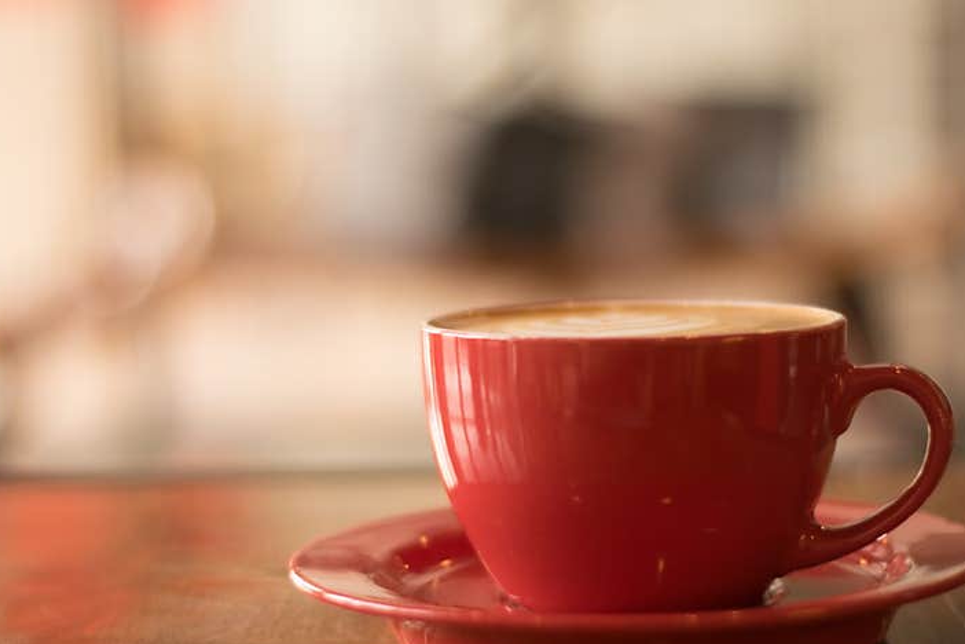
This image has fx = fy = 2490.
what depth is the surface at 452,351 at 0.565 m
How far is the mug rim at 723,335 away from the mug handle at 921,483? 0.065 m
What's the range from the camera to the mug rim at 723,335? 0.545 m
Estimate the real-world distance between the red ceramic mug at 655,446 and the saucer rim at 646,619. 0.043 m
